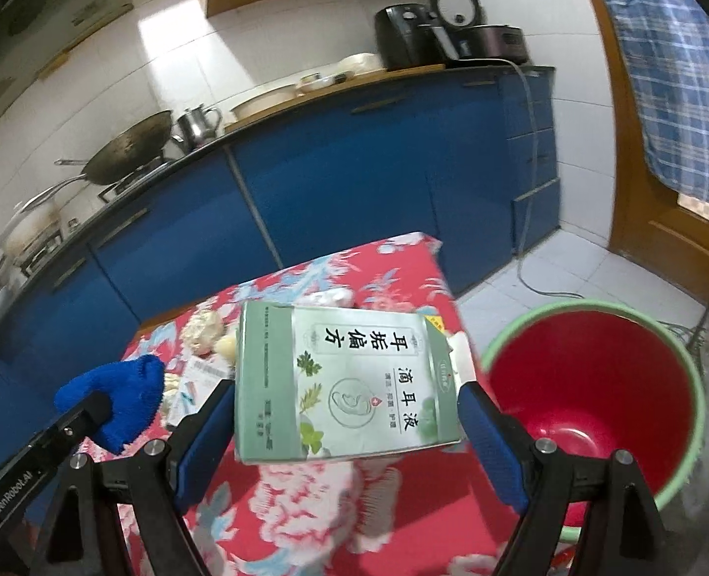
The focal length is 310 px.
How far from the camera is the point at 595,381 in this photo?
298mm

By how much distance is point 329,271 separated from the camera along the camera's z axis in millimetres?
433

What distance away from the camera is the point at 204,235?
24.03 inches

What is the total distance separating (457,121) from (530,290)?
0.661m

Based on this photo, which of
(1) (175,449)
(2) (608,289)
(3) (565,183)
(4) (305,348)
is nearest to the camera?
(1) (175,449)

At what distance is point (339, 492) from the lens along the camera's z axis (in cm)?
18.5

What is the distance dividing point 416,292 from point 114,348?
0.745m

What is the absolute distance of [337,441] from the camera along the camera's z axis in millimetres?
95

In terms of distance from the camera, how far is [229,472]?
22.0cm

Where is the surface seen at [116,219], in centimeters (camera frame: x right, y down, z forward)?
(-51.1, -15.5, 49.7)

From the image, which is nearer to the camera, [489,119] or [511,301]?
[489,119]

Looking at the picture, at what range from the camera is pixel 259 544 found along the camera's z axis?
159mm

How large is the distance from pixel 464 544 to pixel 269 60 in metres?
1.322

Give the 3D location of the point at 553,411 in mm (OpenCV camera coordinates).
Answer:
(312, 187, 370)

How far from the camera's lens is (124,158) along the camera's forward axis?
21.92 inches

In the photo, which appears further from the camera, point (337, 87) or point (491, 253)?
point (491, 253)

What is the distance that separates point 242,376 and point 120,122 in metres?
1.211

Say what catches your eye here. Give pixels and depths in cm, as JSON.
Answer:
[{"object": "green medicine box", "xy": [344, 384], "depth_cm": 10.7}, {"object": "red bucket", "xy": [596, 394], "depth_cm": 30.4}]
